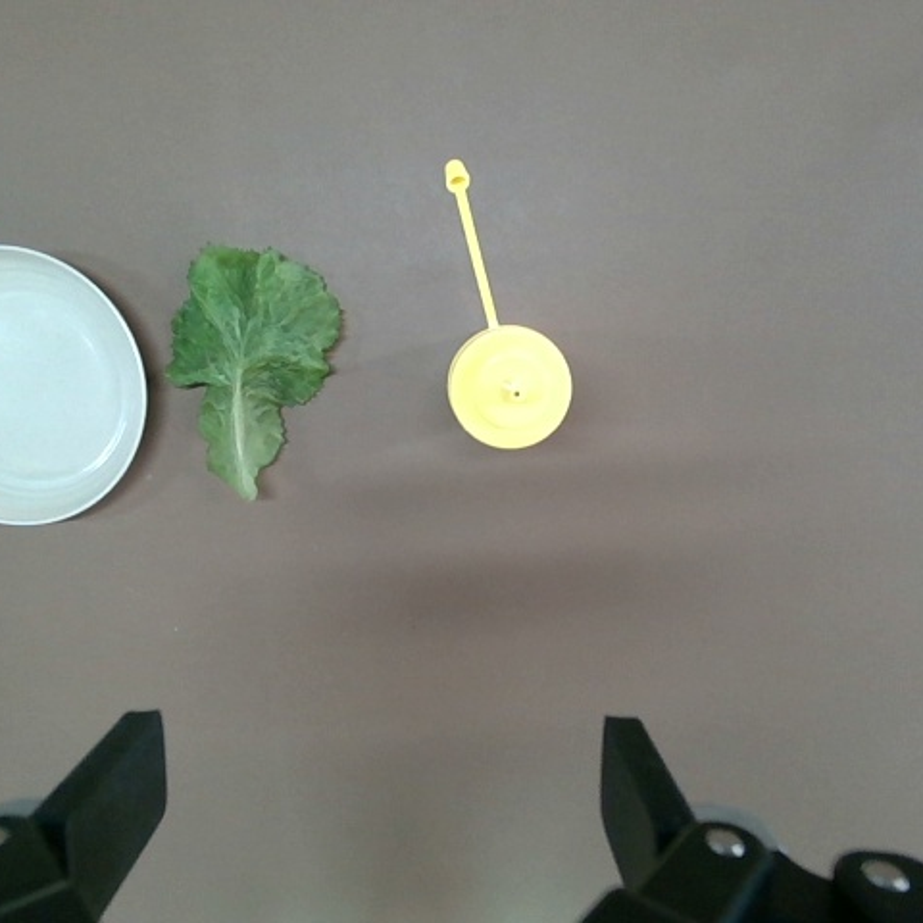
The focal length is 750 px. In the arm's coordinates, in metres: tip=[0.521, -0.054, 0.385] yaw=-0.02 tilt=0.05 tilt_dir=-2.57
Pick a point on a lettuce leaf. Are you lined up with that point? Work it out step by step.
Lettuce leaf: pixel (256, 327)
Where the gripper would land: (442, 469)
Offset right in the picture ≈ -0.128 m
Offset up in the picture ≈ 0.103 m
Picture right, in the arm's axes = (cos(yaw), sin(yaw)) = (cos(-0.02), sin(-0.02)) = (1.000, -0.020)
Picture up, in the arm's axes = (-sin(yaw), cos(yaw)) = (0.020, 1.000)
Move = offset right × picture right + offset up × picture up = -0.128 × (1.000, -0.020) + 0.103 × (0.020, 1.000) = (-0.126, 0.106) m
Target = tip + move = (0.521, -0.054) + (-0.126, 0.106) = (0.395, 0.052) m
Distance to move = √((-0.126)² + 0.106²) = 0.165 m
Lined up (within 0.02 m)? 0.165 ≥ 0.02, so no
